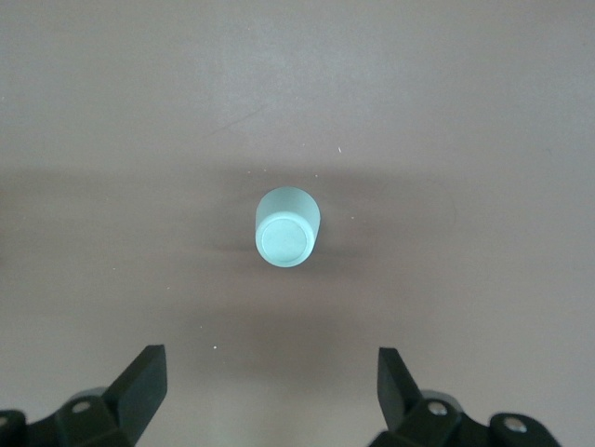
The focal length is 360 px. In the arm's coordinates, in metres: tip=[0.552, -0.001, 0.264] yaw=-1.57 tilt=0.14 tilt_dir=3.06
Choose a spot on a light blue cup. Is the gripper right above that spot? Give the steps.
Light blue cup: at (288, 213)
Spot straight below the gripper: (288, 239)
Error right in the picture ≈ 0.000 m
Error up in the picture ≈ 0.025 m
Picture right, in the arm's axes = (cos(yaw), sin(yaw)) = (cos(-1.57), sin(-1.57)) = (0.001, -1.000)
Picture up, in the arm's axes = (-sin(yaw), cos(yaw)) = (1.000, 0.001)
Move = error right × picture right + error up × picture up = 0.000 × (0.001, -1.000) + 0.025 × (1.000, 0.001) = (0.025, 0.000) m
Goal = tip + move = (0.552, -0.001) + (0.025, 0.000) = (0.577, -0.001) m
Distance to move = √(0.025² + 0.000²) = 0.025 m
Lined up (within 0.02 m)? 0.025 ≥ 0.02, so no
